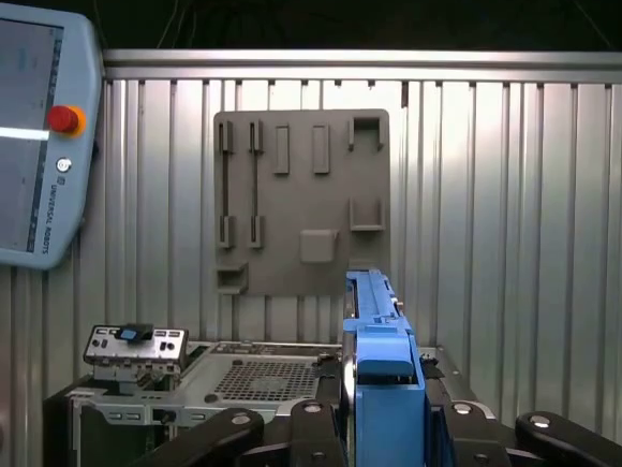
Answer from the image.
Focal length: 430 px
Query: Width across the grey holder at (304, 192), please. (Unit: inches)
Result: 7.9
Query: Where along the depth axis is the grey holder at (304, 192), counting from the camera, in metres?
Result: 0.497
